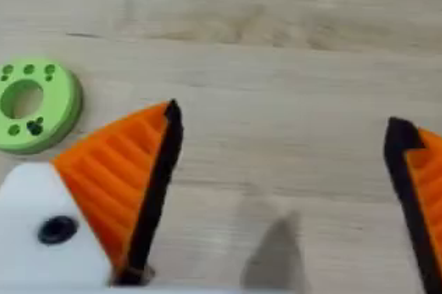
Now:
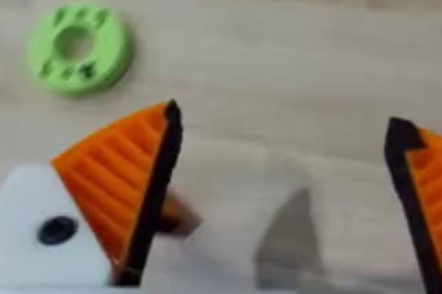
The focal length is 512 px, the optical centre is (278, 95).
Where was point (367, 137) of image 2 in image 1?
[318, 172]
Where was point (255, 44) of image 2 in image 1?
[205, 89]
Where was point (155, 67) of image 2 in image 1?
[107, 118]
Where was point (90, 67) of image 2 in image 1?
[38, 122]
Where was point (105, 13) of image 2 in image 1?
[54, 66]
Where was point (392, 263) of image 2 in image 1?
[350, 293]
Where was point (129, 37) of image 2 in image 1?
[79, 89]
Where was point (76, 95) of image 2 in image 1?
[22, 152]
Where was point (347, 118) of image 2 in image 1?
[298, 154]
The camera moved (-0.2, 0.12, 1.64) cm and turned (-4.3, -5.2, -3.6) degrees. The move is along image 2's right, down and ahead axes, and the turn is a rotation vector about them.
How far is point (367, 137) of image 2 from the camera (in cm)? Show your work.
Same point in image 1: (318, 172)
Lens distortion: small
With the camera's turn undone = (318, 172) rotated by (4.3, 5.2, 3.6) degrees = (361, 138)
Parallax in x = 361 - 367 = -6 px, too small to triangulate
Depth ≈ 40.5 cm
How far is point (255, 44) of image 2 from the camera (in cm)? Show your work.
Same point in image 1: (205, 89)
Lens distortion: small
With the camera's turn undone = (205, 89) rotated by (4.3, 5.2, 3.6) degrees = (253, 48)
Parallax in y = 48 - 44 = 4 px, too small to triangulate
Depth ≈ 44.3 cm
